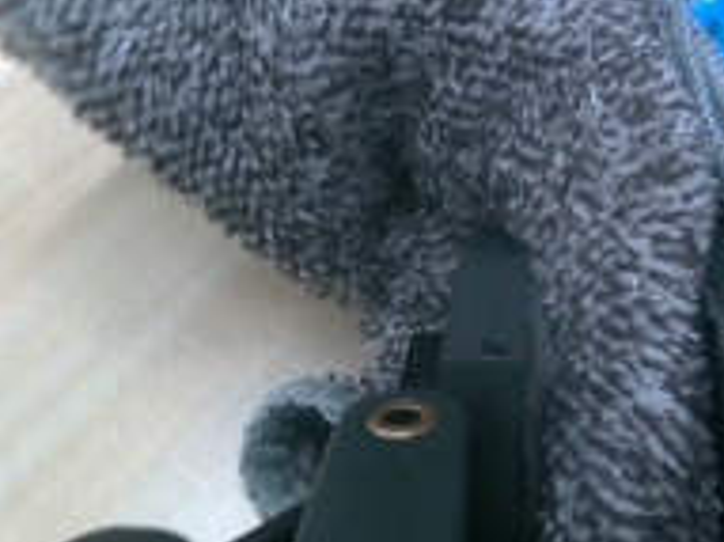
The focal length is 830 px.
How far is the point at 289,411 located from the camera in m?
0.10

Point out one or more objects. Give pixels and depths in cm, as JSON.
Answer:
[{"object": "cloth", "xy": [445, 70], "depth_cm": 8.6}]

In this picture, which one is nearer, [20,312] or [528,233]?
[528,233]

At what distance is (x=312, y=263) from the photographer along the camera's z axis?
0.341 ft

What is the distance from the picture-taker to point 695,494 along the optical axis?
0.07 meters

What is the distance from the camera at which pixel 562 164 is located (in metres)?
0.08

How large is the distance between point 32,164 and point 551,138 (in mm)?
99

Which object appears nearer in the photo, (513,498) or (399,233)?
(513,498)

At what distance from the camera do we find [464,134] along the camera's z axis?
0.290 ft

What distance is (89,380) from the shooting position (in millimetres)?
132

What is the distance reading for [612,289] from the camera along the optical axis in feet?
0.25

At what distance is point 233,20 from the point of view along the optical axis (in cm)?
9.3

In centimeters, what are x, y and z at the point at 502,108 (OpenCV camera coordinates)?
(1.5, -1.7, 8.4)

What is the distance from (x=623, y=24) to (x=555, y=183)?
0.69 inches

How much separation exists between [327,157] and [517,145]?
23 mm

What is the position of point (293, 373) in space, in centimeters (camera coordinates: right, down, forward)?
(-0.9, 1.5, 12.8)

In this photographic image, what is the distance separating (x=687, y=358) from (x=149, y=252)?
0.303ft

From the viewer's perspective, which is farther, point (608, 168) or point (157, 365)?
point (157, 365)
